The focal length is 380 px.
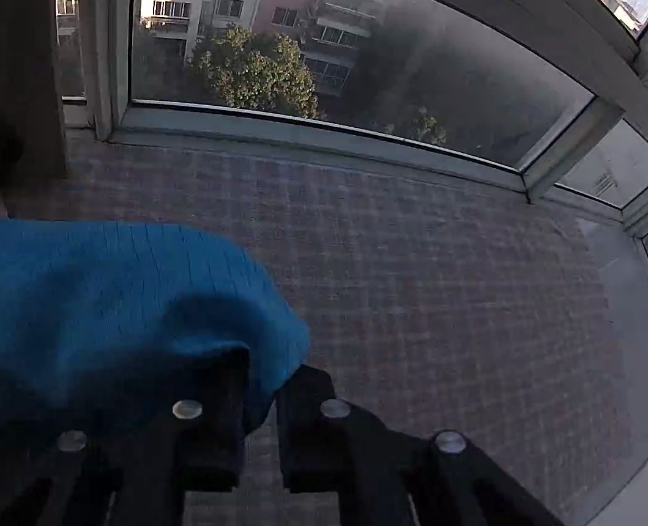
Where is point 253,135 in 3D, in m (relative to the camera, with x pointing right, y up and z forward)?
(-0.094, 0.176, 0.492)

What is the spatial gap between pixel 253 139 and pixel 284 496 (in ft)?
1.448

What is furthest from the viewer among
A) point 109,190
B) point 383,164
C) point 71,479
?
point 383,164

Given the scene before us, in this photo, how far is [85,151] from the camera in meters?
0.394

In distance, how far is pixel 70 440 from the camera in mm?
53

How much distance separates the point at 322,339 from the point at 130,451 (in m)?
0.359

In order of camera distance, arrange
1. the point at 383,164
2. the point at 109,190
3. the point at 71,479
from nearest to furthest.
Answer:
the point at 71,479 → the point at 109,190 → the point at 383,164

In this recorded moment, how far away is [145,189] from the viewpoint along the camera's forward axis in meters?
0.408

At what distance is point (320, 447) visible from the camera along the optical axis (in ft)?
0.227

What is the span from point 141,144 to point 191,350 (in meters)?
0.437

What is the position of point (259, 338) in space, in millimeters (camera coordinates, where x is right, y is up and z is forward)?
(-16, -19, 93)

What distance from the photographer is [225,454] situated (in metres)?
0.062

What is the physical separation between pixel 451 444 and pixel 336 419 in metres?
0.024

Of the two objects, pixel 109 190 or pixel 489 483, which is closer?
pixel 489 483

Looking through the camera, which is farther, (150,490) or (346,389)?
(346,389)

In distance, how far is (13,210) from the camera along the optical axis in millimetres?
329

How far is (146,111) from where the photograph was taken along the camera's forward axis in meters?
0.433

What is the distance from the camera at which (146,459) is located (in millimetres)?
53

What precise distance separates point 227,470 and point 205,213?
0.399m

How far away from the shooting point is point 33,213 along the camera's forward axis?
33.9cm

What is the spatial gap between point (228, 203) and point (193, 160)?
8.0 cm

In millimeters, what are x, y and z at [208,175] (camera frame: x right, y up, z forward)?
(-143, 110, 449)

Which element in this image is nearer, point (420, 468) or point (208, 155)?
point (420, 468)
